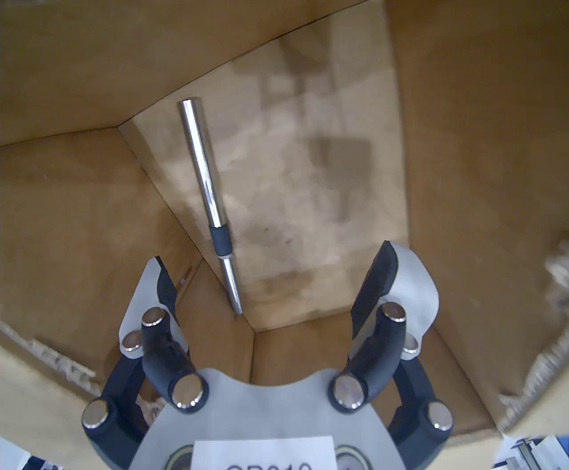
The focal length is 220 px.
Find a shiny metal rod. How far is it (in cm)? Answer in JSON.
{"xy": [190, 108], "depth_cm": 16.6}
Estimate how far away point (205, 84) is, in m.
0.17
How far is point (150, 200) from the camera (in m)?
0.20
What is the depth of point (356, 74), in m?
0.16
